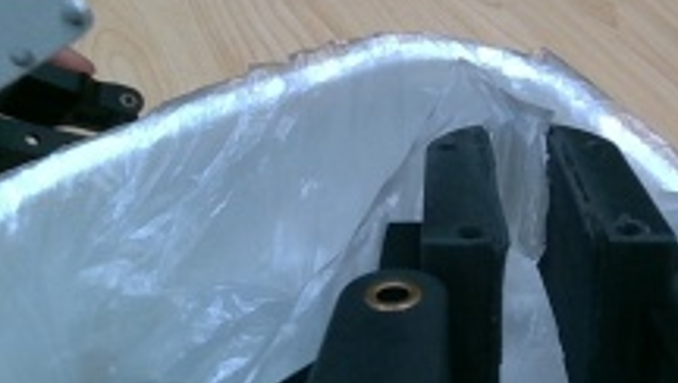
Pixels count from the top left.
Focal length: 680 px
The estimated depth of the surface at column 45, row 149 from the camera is nine inches.
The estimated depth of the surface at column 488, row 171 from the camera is four inches.
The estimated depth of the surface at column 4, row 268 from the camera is four inches.
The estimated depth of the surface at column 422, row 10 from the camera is sixteen inches.
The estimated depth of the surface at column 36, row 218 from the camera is four inches.
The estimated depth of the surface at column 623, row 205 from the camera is three inches.
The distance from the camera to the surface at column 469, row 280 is three inches.
